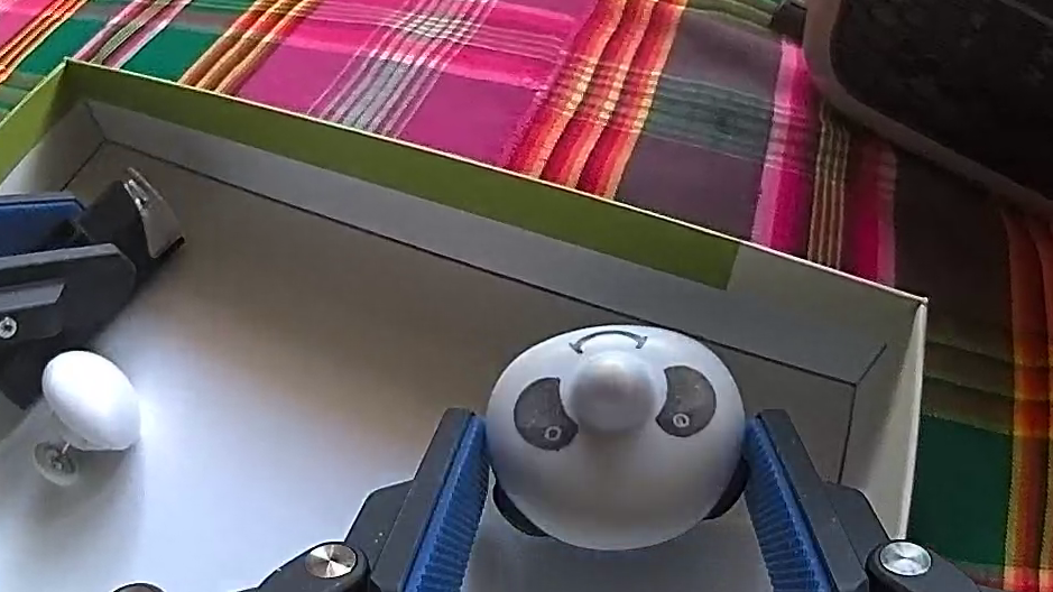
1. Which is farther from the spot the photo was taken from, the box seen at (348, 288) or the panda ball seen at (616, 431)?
The box
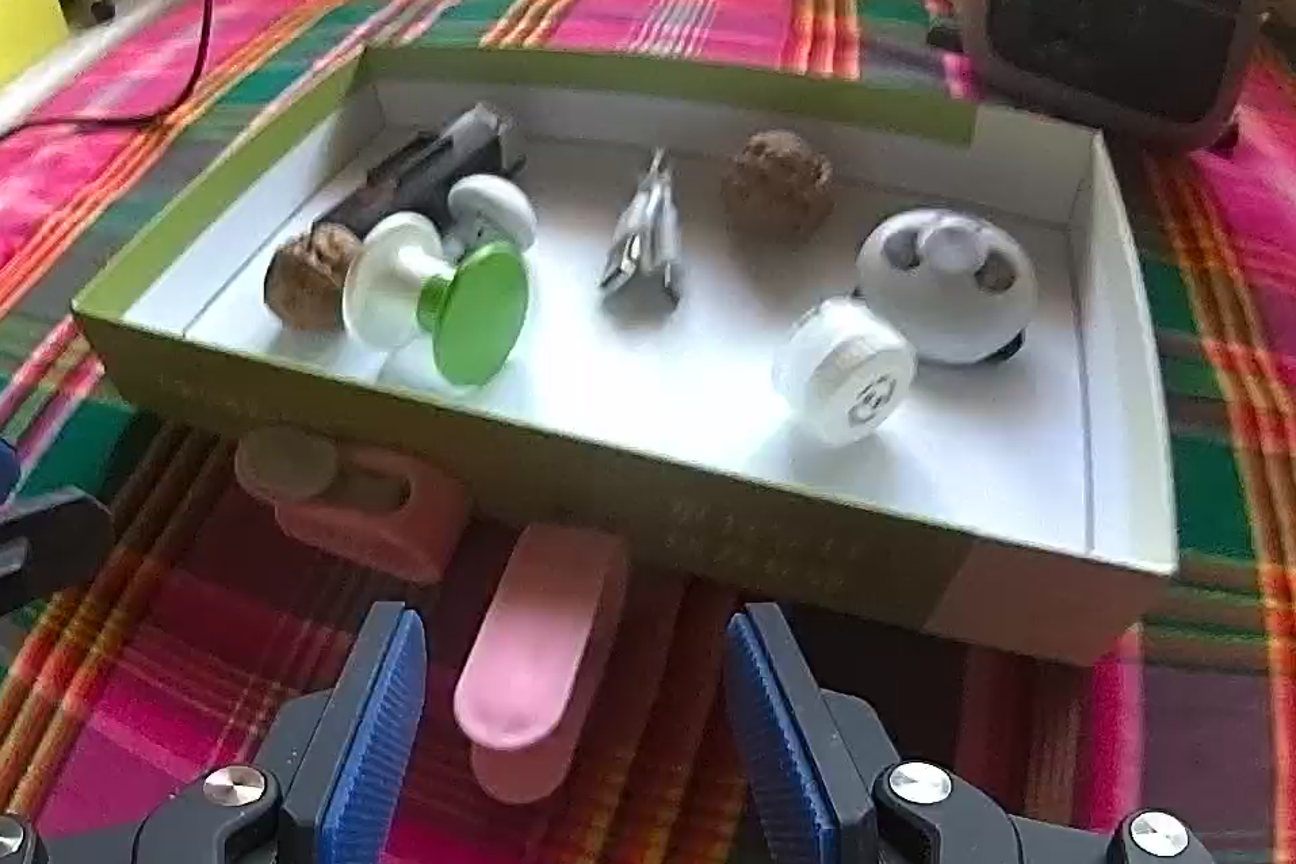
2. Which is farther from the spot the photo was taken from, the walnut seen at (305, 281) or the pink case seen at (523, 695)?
The walnut
